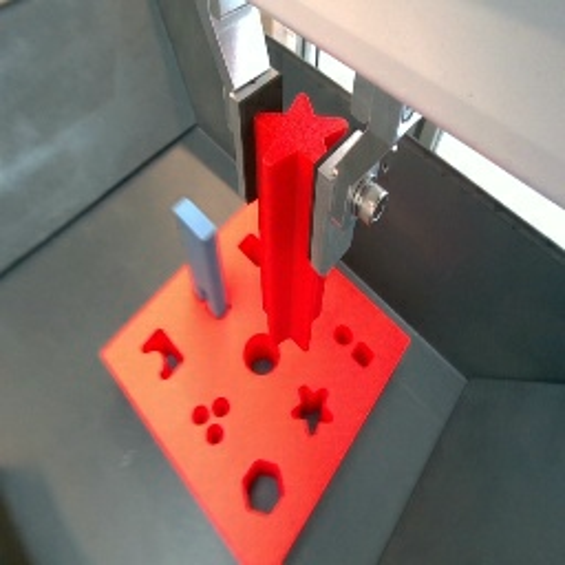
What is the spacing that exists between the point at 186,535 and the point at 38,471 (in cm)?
16.2

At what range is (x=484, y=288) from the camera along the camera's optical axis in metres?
0.334

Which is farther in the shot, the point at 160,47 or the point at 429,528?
the point at 160,47

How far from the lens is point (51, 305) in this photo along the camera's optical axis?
42.8cm

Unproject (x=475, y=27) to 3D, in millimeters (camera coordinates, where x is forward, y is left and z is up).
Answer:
(60, -35, 34)

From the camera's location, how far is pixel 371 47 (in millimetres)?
76

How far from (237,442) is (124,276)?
23.9cm

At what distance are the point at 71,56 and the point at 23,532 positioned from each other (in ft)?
1.447

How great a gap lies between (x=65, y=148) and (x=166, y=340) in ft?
0.907

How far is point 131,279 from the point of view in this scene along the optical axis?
447mm

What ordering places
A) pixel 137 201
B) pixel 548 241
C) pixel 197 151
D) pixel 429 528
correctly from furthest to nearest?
pixel 197 151 > pixel 137 201 > pixel 429 528 > pixel 548 241

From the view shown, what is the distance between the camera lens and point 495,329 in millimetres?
348

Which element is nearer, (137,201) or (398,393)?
(398,393)

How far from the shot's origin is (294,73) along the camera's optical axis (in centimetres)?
37.1

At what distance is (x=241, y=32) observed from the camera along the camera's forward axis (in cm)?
12.4

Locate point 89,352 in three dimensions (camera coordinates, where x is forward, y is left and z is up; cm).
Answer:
(40.4, 22.1, -6.2)

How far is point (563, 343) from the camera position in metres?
0.305

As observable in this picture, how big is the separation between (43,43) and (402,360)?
1.828ft

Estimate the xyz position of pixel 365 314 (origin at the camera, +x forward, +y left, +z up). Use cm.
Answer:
(37.7, -9.7, -2.6)

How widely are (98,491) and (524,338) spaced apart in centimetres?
43.5

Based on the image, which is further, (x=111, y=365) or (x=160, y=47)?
(x=160, y=47)

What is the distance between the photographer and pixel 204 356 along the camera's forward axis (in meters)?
0.351

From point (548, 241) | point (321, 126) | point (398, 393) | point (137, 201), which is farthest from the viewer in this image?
point (137, 201)
